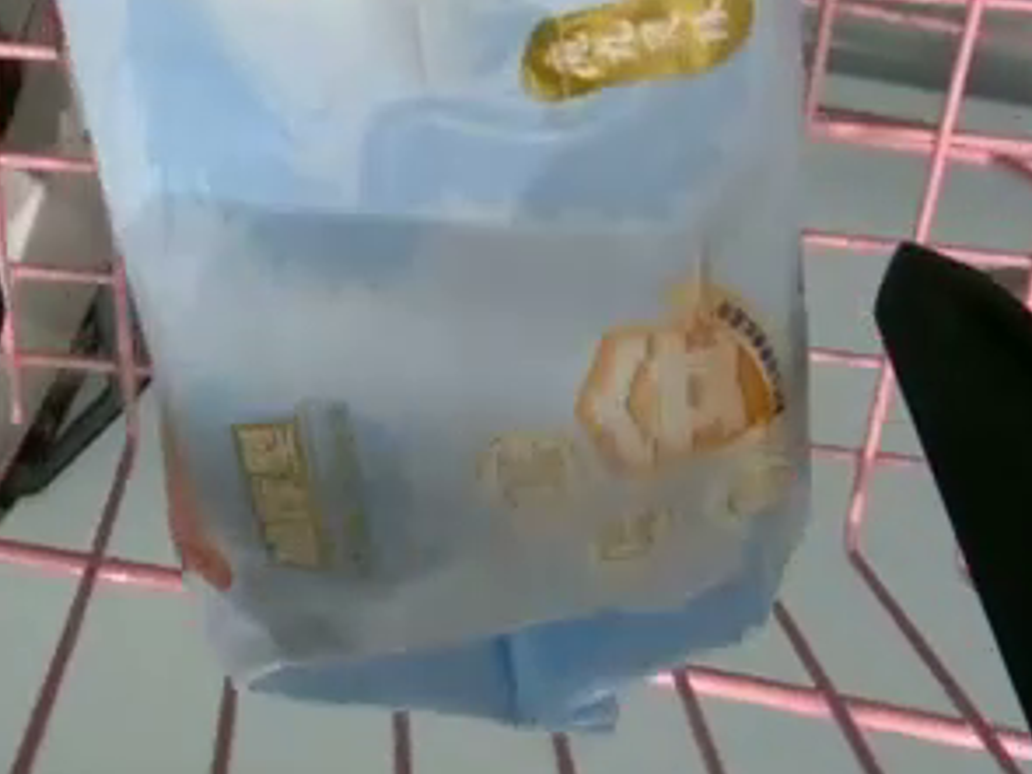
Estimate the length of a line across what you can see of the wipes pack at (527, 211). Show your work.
Real size ≈ 6.5 cm
Endpoints: (109, 214), (795, 210)
Size in pixels = √((795 − 109)² + (214 − 210)²) = 686 px
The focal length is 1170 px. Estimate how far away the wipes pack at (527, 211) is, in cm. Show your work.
Distance from the camera = focal length × real size / size in pixels = 1170 × 6.5 / 686 = 11.1 cm
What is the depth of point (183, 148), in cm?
10.6
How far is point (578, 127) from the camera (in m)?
0.101
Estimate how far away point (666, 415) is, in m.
0.113
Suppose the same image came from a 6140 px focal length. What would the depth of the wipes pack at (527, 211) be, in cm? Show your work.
Distance from the camera = focal length × real size / size in pixels = 6140 × 6.5 / 686 = 58.2 cm
